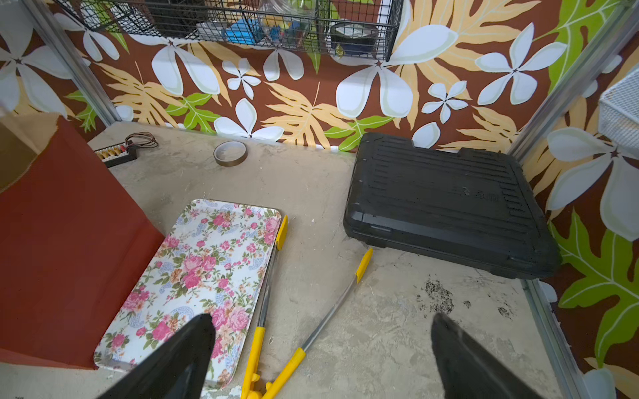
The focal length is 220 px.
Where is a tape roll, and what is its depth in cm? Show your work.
Position in the image: (230, 153)
Edges: (214, 157), (247, 149)
Size in pixels = √((247 − 214)² + (157 − 149)²) = 34 px
Real size ≈ 9.2 cm
Distance = focal length × real size / size in pixels = 220 × 9.2 / 34 = 59.5 cm
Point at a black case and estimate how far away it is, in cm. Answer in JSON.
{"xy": [446, 204], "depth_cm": 43.1}
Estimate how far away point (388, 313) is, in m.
0.38
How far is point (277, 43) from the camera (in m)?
0.37
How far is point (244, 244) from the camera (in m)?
0.45
